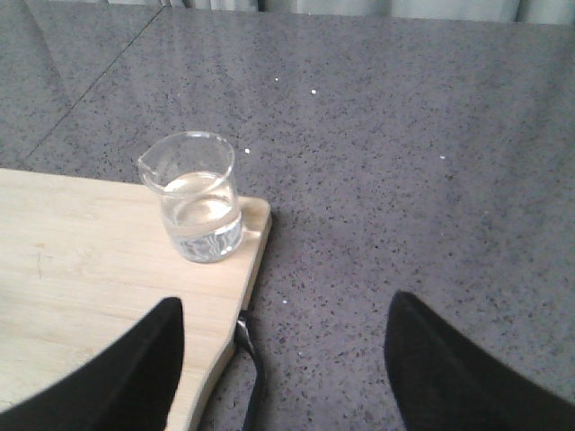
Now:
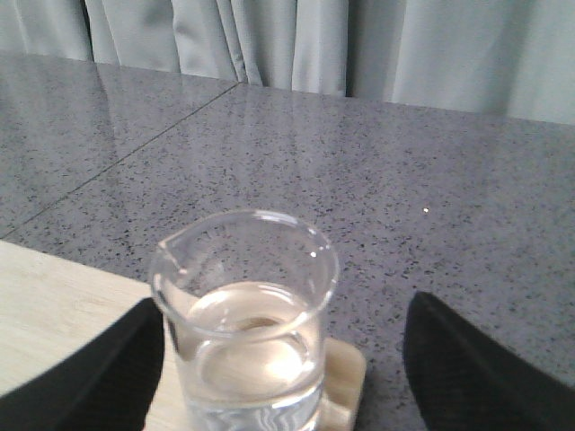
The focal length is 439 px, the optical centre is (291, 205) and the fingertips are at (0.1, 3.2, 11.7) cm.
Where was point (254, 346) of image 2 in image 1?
[197, 206]
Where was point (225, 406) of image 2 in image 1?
[190, 237]
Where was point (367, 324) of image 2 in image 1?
[275, 188]
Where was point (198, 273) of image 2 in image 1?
[163, 174]
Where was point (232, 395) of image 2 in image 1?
[192, 231]
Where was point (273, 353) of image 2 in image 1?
[210, 207]
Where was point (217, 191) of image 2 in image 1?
[165, 113]
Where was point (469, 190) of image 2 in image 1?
[349, 88]
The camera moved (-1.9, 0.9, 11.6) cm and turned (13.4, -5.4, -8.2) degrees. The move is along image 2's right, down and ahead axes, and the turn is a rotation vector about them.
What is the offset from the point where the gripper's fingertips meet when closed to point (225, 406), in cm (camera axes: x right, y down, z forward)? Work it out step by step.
Match in image 1: (190, 237)
Lens distortion: small
Without the rotation = (190, 237) rotated by (-13.4, 5.4, 8.2) degrees = (218, 330)
Disparity in y = 330 − 406 = -76 px
Pixels from centre = 330 − 205 = 125 px
Depth = (focal length × move down − pixels from centre × move ahead) ÷ disparity = (439 × 0.9 − 125 × 11.6) ÷ (-76) = (395.1 − 1450) ÷ (-76) = -1054.9 ÷ (-76) = 13.9 cm
Right of the camera = (x − centre x) × depth ÷ focal length = (225 − 291) × 13.9 ÷ 439 = -2.1 cm
Down from the camera = (y − centre y) × depth ÷ focal length = (406 − 205) × 13.9 ÷ 439 = 6.4 cm
Offset = (right, down, depth) − fingertips = (-2.1, 6.4, 13.9) − (0.1, 3.2, 11.7) = (-2.2, 3.2, 2.2) cm
Between the fingers? no
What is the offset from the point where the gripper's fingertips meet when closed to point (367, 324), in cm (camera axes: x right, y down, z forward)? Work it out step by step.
Match in image 1: (275, 188)
Lens distortion: small
Without the rotation = (275, 188) rotated by (-13.4, 5.4, 8.2) degrees = (312, 292)
Disparity in x = 312 − 367 = -55 px
Pixels from centre = 312 − 291 = 21 px
Depth = (focal length × move right − pixels from centre × move ahead) ÷ disparity = (439 × (-1.9) − 21 × 11.6) ÷ (-55) = (-834.1 − 243.6) ÷ (-55) = -1077.7 ÷ (-55) = 19.6 cm
Right of the camera = (x − centre x) × depth ÷ focal length = (367 − 291) × 19.6 ÷ 439 = 3.4 cm
Down from the camera = (y − centre y) × depth ÷ focal length = (324 − 205) × 19.6 ÷ 439 = 5.3 cm
Offset = (right, down, depth) − fingertips = (3.4, 5.3, 19.6) − (0.1, 3.2, 11.7) = (3.3, 2.1, 7.9) cm
Between the fingers? no
